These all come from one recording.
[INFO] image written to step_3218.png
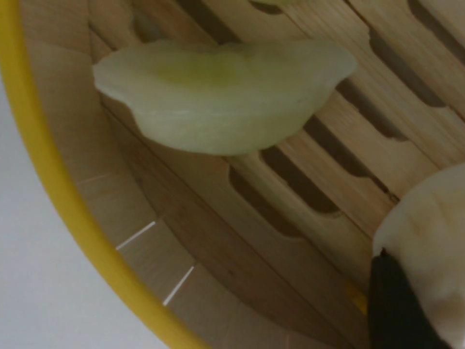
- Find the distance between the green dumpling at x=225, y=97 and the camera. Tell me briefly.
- Depth: 4 inches.
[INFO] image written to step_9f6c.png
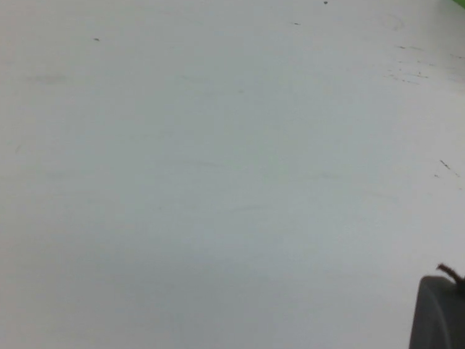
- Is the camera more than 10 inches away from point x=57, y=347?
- Nope
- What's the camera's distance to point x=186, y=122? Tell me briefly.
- 12 inches.
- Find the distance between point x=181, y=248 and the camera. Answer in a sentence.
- The camera is 9 inches from point x=181, y=248.
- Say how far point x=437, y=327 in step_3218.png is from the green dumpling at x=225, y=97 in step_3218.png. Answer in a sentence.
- It's about 3 inches.
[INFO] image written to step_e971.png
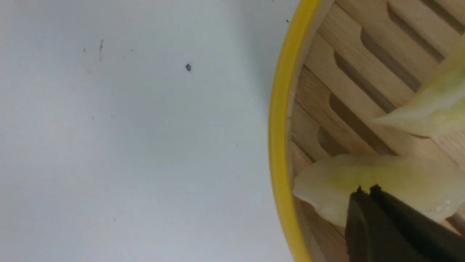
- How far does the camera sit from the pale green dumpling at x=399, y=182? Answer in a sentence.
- The depth is 5 inches.
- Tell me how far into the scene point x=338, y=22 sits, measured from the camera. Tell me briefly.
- Around 6 inches.
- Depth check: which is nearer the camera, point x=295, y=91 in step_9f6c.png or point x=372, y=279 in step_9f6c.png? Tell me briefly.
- Going with point x=372, y=279 in step_9f6c.png.
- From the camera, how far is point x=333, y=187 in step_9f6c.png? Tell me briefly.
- Roughly 11 inches from the viewpoint.
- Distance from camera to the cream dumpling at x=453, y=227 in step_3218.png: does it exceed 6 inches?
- Nope
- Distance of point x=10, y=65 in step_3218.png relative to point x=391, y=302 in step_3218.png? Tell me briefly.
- Close to 4 inches.
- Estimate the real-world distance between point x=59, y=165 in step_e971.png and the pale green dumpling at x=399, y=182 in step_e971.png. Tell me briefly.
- Roughly 8 inches in a straight line.
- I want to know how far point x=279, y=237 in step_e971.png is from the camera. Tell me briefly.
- Around 7 inches.
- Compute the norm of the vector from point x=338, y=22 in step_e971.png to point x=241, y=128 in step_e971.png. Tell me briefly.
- Somewhere around 3 inches.
